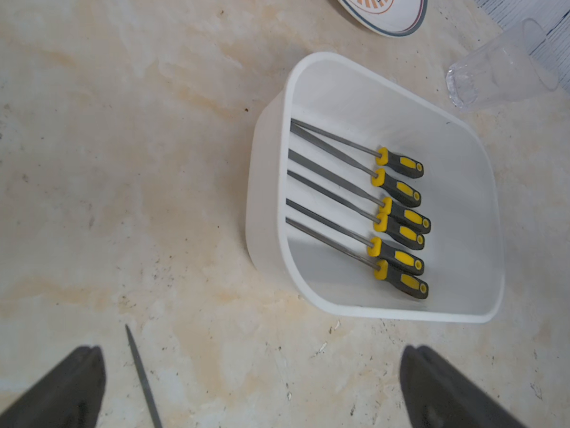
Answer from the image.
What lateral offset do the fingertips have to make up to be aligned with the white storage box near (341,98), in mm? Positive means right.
87
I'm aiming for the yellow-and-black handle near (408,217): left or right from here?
right
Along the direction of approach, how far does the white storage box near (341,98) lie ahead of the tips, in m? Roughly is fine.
0.20
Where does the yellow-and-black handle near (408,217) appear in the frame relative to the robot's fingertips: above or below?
above
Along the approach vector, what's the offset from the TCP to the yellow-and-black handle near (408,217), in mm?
186
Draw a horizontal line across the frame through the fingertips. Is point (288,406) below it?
yes
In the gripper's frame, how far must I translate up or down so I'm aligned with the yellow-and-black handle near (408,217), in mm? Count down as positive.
88
